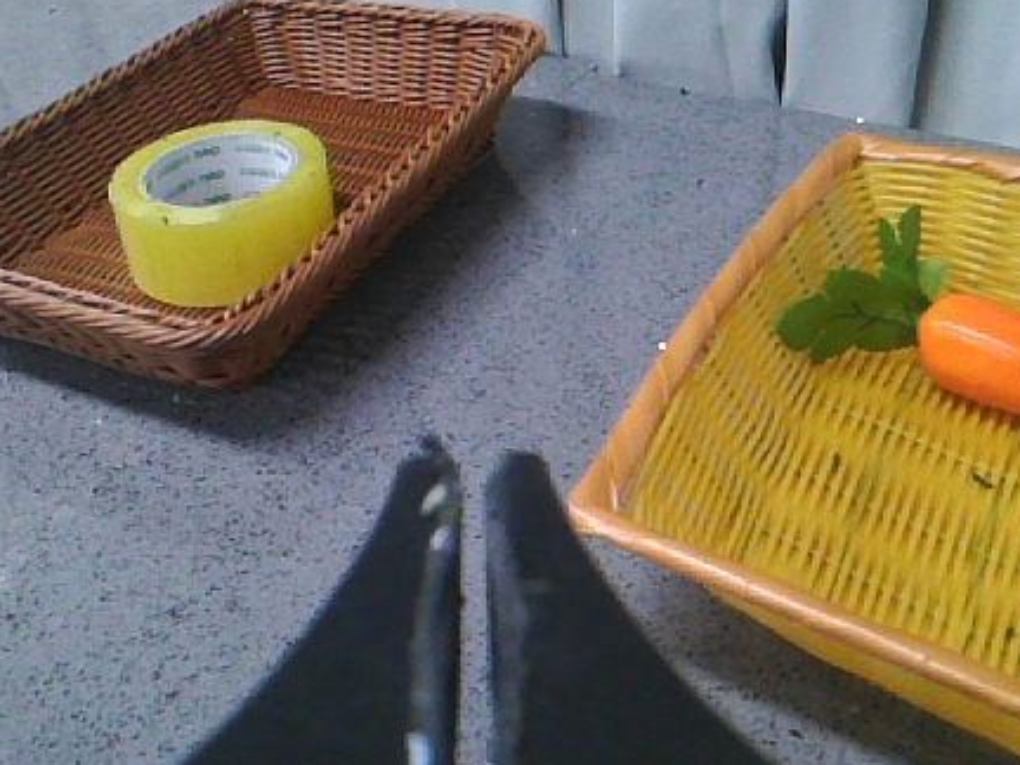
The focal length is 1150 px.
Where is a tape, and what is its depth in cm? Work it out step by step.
Pixel: (204, 253)
Edges: (121, 240), (328, 183)
Apparent span = √((328 − 121)² + (240 − 183)²) = 215 px
Real span ≈ 10.6 cm
Distance from the camera = focal length × real span ÷ apparent span = 1150 × 10.6 ÷ 215 = 56.7 cm
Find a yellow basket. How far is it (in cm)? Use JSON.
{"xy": [1002, 567], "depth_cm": 40.2}
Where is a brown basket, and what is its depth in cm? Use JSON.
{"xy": [5, 230], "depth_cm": 63.6}
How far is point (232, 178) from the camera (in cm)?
62.3
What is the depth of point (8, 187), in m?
0.640
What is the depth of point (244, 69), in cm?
78.7
